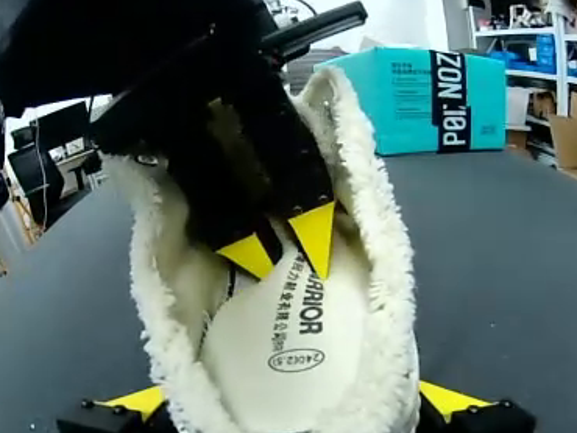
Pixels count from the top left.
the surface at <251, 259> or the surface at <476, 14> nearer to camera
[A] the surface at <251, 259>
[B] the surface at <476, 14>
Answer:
A
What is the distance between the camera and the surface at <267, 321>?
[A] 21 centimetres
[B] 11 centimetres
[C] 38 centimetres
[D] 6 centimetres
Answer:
B
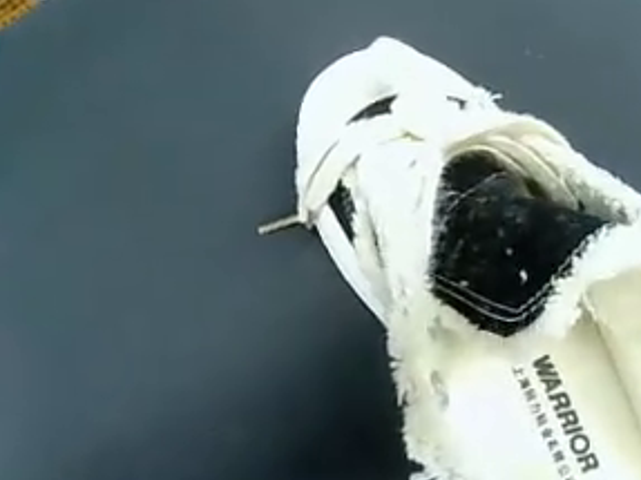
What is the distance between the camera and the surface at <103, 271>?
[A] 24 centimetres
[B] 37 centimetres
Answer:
A
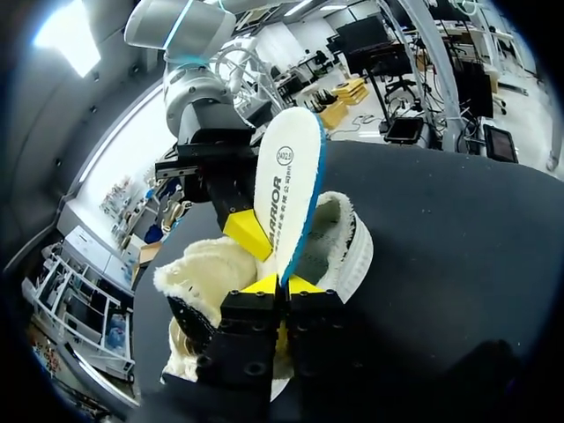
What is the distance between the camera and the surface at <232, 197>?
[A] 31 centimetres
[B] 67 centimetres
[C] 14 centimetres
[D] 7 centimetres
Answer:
C
